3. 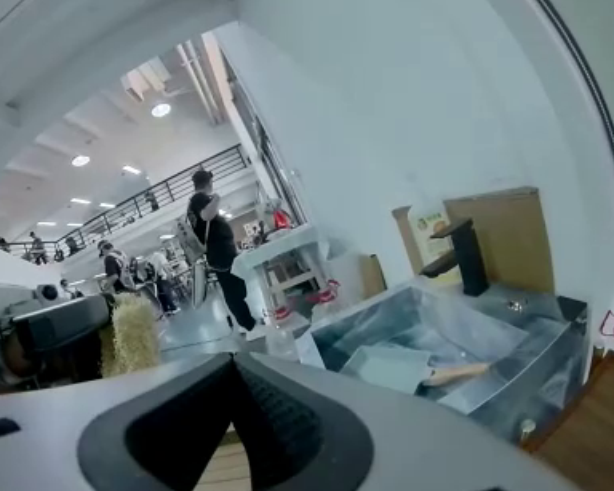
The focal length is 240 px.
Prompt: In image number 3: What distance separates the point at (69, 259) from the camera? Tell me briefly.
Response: Looks like 4.37 meters.

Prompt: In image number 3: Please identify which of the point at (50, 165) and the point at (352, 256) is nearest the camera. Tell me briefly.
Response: Looks like the point at (352, 256).

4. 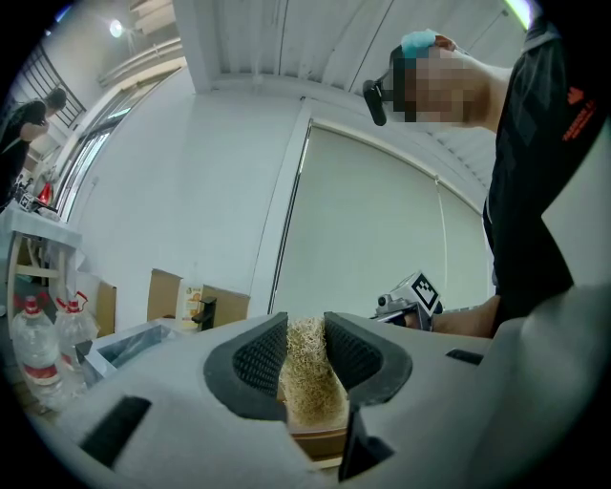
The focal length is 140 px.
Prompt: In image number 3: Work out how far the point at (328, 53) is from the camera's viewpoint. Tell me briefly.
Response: 0.86 meters.

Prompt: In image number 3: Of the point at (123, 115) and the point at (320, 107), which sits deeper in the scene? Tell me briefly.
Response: I think the point at (123, 115).

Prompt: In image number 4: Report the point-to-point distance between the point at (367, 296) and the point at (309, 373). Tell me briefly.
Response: I'd say 1.08 meters.

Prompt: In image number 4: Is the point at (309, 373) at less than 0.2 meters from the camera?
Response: Yes

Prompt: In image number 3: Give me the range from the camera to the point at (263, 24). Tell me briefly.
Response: I'd estimate 1.19 meters.

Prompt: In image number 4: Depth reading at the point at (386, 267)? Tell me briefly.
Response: That's 1.10 meters.

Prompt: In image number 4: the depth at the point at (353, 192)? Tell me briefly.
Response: About 1.21 meters.

